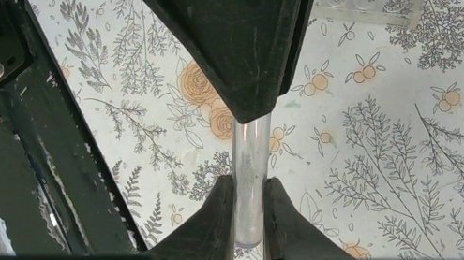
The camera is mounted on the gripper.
1. Along the approach direction, how far is the floral table cover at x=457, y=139 past the fingertips in inches? Tell me briefly.
The floral table cover: 3.9 inches.
2. Is the floral table cover sitting left or right of the fingertips? Tell me briefly.
The floral table cover? right.
